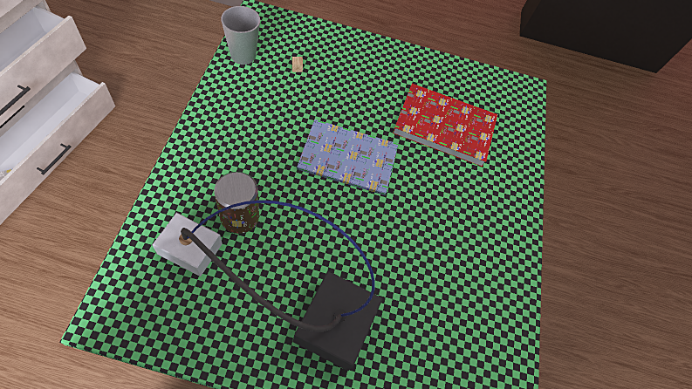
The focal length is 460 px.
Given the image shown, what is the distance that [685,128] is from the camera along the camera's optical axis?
2238mm

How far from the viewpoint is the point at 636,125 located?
2204 mm

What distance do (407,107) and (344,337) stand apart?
0.545m

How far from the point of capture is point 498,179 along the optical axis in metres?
1.013

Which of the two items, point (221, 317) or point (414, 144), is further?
point (414, 144)

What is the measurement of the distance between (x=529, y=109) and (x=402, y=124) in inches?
13.25

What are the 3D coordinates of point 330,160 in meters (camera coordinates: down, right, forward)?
(-0.070, -0.033, 0.962)

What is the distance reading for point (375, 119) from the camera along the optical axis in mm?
1044

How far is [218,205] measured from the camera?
2.588 feet

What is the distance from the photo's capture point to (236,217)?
0.800m

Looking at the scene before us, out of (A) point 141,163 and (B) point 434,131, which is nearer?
(B) point 434,131

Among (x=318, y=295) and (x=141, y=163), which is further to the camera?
(x=141, y=163)

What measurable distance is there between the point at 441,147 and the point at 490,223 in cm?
19.5

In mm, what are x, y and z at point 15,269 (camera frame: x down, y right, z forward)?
(245, -1088, 1480)

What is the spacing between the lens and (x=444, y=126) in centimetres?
103.7

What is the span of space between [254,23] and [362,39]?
280 millimetres

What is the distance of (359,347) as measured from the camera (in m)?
0.737

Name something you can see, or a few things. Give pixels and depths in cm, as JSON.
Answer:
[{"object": "can", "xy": [234, 194], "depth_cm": 78.0}, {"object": "book", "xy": [446, 125], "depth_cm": 103.9}, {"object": "cup", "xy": [241, 41], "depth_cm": 99.5}]
